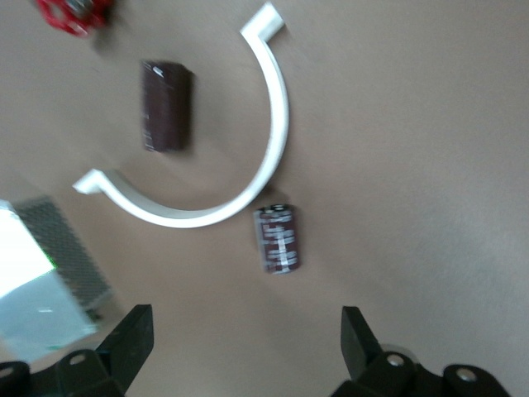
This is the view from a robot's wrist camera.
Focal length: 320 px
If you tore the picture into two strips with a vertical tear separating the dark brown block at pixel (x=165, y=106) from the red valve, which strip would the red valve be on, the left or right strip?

left

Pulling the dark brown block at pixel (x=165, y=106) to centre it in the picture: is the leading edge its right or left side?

right

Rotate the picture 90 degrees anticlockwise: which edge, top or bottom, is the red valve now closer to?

bottom

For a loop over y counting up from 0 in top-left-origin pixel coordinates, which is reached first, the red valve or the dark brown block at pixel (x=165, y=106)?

the red valve

